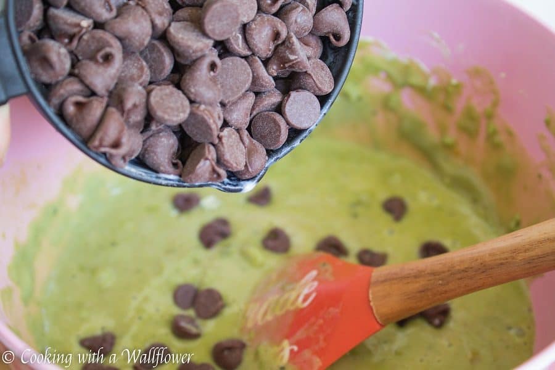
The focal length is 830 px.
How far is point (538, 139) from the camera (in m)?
0.24
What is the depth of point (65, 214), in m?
0.26
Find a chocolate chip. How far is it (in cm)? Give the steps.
Location: (203, 80)
Edges: (200, 103), (208, 52)
Size in pixels = √((208 − 200)² + (103 − 52)²) = 52 px
Physical size ≈ 1.1 cm
Distance from the camera = focal length × physical size ÷ size in pixels = 830 × 1.1 ÷ 52 = 17.6 cm
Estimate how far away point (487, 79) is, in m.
0.25
